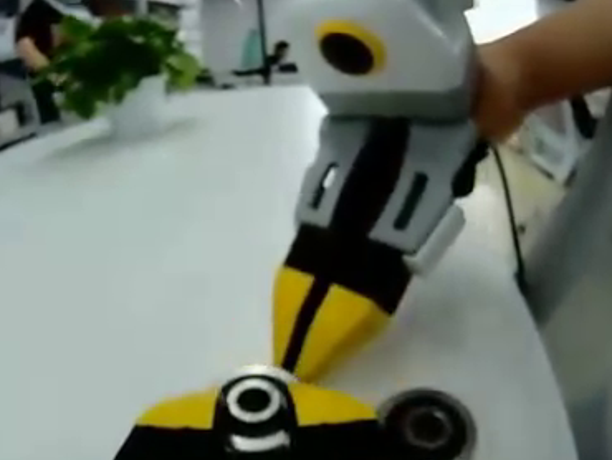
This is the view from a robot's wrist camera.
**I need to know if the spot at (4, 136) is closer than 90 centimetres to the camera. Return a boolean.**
False

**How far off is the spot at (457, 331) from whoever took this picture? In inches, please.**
Approximately 7.1 inches

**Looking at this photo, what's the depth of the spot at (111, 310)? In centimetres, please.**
Approximately 18.9 centimetres

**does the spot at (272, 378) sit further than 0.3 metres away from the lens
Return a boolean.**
False

